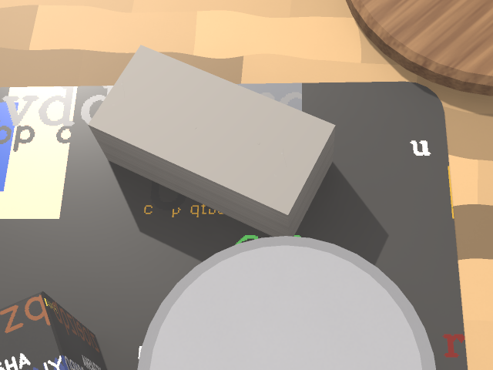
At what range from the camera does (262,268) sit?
0.190 metres

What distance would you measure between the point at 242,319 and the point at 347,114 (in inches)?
6.52

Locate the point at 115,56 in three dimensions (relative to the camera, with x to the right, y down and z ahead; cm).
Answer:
(-6.2, -6.1, 35.2)

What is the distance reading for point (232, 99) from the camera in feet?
0.982

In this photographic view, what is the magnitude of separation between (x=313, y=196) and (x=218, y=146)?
4.9cm

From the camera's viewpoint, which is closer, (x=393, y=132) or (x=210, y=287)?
(x=210, y=287)

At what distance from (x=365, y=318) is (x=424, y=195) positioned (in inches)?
5.52

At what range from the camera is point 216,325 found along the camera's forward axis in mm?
185

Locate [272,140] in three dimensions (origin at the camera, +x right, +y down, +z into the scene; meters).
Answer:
(0.010, -0.017, 0.291)

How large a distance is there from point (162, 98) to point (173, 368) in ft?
0.478

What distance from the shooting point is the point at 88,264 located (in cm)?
31.1

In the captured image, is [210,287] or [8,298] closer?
[210,287]

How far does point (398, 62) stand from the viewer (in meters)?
0.335

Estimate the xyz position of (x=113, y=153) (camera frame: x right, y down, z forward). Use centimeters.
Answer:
(-5.7, -1.4, 31.6)

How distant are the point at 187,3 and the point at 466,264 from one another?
0.587ft

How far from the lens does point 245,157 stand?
0.289 metres

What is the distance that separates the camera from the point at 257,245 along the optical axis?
0.194 meters

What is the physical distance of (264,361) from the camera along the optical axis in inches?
7.11

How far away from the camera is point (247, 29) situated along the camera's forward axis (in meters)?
0.353

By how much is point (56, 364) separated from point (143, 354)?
55 millimetres

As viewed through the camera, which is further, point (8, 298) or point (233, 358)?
point (8, 298)
